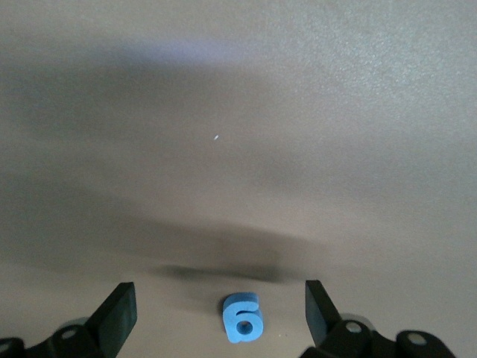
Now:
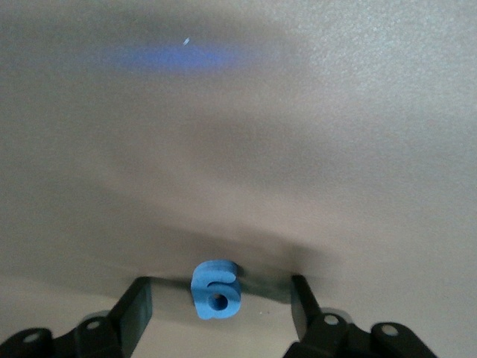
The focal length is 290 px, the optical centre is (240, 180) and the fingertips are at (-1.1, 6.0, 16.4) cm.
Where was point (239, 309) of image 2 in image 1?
[262, 332]
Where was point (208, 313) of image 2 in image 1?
[236, 338]
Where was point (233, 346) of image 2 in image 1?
out of view
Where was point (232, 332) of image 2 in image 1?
[256, 353]
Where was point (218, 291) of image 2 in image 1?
[244, 319]
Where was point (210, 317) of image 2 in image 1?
[238, 341]
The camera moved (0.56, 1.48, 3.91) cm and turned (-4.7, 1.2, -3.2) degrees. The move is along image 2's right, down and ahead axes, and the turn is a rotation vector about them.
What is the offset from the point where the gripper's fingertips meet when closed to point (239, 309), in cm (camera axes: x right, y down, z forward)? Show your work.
Match in image 1: (262, 332)
Lens distortion: small
Corrected for the turn = (262, 332) rotated by (4.7, -1.2, 3.2) degrees = (248, 304)
Shift in x = 248 − 239 = 9 px, too small to triangulate
Estimated depth ≈ 15.5 cm
Right of the camera = (x − centre x) × depth / focal length = (239 − 240) × 15.5 / 290 = -0.1 cm
Down from the camera = (y − centre y) × depth / focal length = (309 − 180) × 15.5 / 290 = 6.9 cm
Offset = (right, down, depth) − fingertips = (-0.1, 6.9, 15.5) − (-1.1, 6.0, 16.4) = (1.0, 0.9, -0.9) cm
Between the fingers? yes
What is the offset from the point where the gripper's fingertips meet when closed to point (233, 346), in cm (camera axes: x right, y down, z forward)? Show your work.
Match in image 1: out of view, so can't triangulate
Estimated depth ≈ 16.8 cm
Right of the camera ≈ -0.4 cm
Down from the camera ≈ 9.8 cm
Offset = (right, down, depth) − fingertips = (-0.4, 9.8, 16.8) − (-1.1, 6.0, 16.4) = (0.7, 3.8, 0.4) cm
Between the fingers? no
